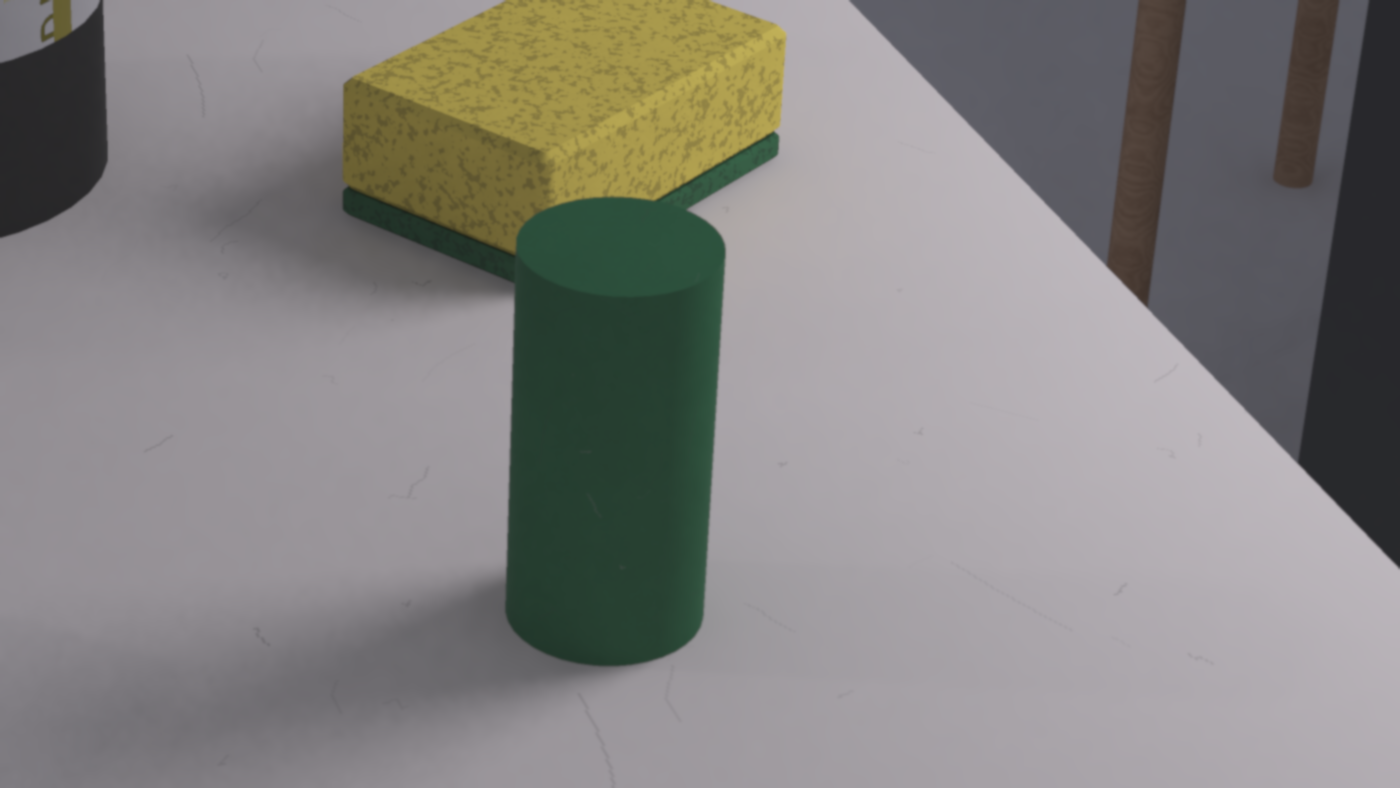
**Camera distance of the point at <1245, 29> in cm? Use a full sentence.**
The distance from the camera to the point at <1245, 29> is 288.6 cm.

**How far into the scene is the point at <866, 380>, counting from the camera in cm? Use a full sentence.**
The distance from the camera to the point at <866, 380> is 75.7 cm.

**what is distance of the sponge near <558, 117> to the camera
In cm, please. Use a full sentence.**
The camera sees the sponge near <558, 117> at a depth of 78.0 cm.

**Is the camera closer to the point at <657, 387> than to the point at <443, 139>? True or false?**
true

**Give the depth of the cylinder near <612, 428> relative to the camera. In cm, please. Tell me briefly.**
The depth of the cylinder near <612, 428> is 64.2 cm.

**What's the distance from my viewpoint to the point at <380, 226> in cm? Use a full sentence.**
The photo places the point at <380, 226> at a depth of 80.0 cm.

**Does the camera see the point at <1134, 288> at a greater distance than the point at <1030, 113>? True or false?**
false

